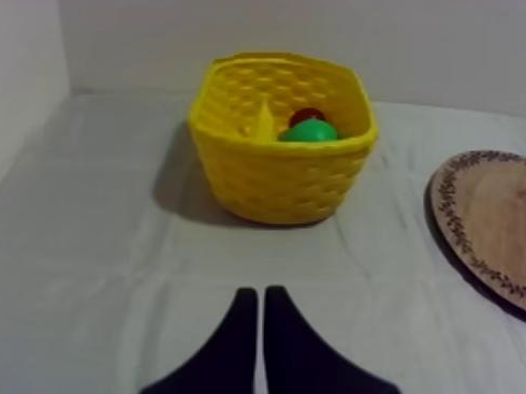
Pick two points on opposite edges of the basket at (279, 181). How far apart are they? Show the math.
Real size ≈ 17.6 cm
Edges: (193, 138), (376, 138)
Size in the image = 376 - 193 = 183 px
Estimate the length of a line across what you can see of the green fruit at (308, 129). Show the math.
Real size ≈ 5.9 cm
Edges: (288, 129), (335, 129)
Size in the image = 335 - 288 = 47 px
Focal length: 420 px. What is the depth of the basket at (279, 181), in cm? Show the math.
Distance = focal length × real size / size in the image = 420 × 17.6 / 183 = 40.4 cm
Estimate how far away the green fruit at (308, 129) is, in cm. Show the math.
Distance = focal length × real size / size in the image = 420 × 5.9 / 47 = 52.7 cm
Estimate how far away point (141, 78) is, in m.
0.698
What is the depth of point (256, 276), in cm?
39.5
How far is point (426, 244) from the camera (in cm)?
42.5
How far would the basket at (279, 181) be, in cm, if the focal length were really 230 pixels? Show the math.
Distance = focal length × real size / size in the image = 230 × 17.6 / 183 = 22.1 cm
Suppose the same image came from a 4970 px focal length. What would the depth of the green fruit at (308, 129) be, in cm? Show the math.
Distance = focal length × real size / size in the image = 4970 × 5.9 / 47 = 623.9 cm
